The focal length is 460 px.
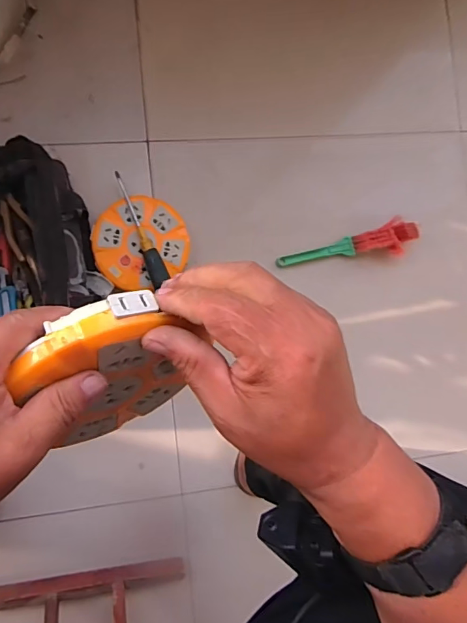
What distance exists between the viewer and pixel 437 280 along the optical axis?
2.971 feet

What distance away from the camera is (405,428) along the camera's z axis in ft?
2.94

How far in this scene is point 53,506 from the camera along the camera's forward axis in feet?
2.31

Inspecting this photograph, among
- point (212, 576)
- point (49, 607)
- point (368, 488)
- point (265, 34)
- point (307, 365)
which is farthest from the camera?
point (265, 34)

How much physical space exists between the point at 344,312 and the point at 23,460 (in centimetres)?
71.5

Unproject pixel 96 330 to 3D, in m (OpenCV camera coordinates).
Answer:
(-0.073, 0.010, 0.234)

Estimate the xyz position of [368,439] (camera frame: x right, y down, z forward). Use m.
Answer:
(0.070, 0.069, 0.256)

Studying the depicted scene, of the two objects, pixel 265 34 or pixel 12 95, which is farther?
pixel 265 34

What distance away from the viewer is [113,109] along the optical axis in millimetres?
755

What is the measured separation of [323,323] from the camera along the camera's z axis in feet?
0.76

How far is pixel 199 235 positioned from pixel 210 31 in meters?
0.35

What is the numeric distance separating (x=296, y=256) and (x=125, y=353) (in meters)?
0.59

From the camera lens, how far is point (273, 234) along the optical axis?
2.760 feet

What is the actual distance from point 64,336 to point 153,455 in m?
0.57

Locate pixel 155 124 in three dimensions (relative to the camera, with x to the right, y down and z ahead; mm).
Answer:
(-137, -315, 774)

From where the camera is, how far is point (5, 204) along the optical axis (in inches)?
26.18

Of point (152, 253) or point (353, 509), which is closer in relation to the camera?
point (353, 509)

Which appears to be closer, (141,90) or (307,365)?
(307,365)

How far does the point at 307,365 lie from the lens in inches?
8.59

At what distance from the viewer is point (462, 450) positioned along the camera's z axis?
2.971 feet

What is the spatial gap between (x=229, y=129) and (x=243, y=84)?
0.08m

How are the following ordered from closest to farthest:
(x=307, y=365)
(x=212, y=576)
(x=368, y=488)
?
(x=307, y=365), (x=368, y=488), (x=212, y=576)

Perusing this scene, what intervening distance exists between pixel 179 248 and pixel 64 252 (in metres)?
0.19
